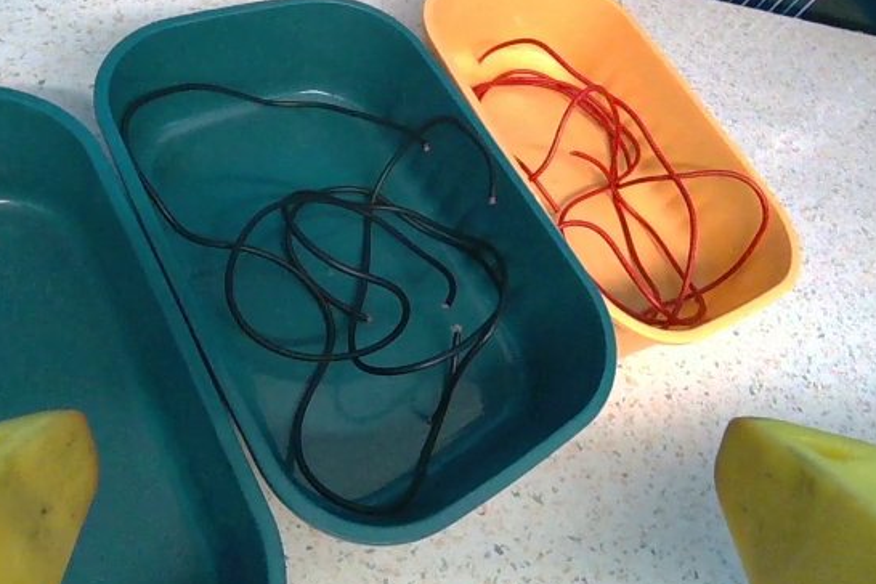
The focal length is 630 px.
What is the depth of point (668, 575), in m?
0.293
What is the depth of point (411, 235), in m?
0.342
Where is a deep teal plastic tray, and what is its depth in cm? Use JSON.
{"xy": [219, 156], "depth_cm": 33.0}
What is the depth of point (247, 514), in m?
0.197
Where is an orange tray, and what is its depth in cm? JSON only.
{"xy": [475, 12], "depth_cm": 40.2}
